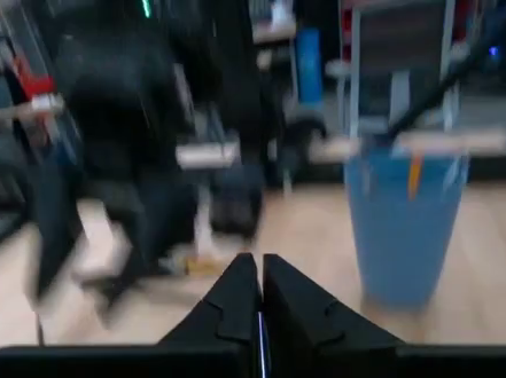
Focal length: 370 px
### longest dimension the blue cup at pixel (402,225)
Measured along its longest side, the blue cup at pixel (402,225) is about 0.127 m.

